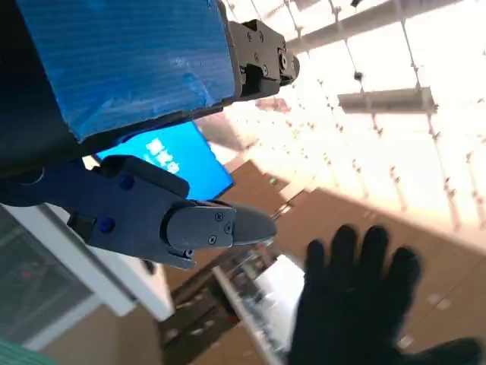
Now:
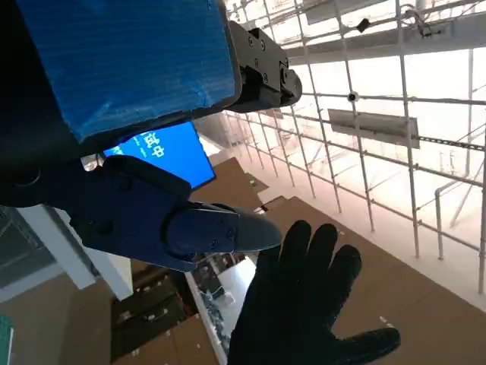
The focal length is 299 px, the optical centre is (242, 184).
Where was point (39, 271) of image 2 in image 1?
[80, 304]
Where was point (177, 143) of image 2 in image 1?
[190, 156]
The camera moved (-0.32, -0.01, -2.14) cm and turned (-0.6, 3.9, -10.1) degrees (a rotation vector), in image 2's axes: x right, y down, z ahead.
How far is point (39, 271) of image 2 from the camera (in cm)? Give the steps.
Match in image 1: (80, 304)
Lens distortion: small
With the camera's turn undone = (80, 304) rotated by (0.6, -3.9, 10.1) degrees = (34, 272)
Shift in x = 34 - 39 = -5 px, too small to triangulate
Depth by eye: about 117.2 cm
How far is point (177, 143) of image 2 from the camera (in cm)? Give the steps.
Match in image 1: (190, 156)
Lens distortion: small
With the camera's turn undone = (190, 156) rotated by (0.6, -3.9, 10.1) degrees = (175, 142)
Shift in x = 175 - 177 = -2 px, too small to triangulate
Depth by eye: about 117.9 cm
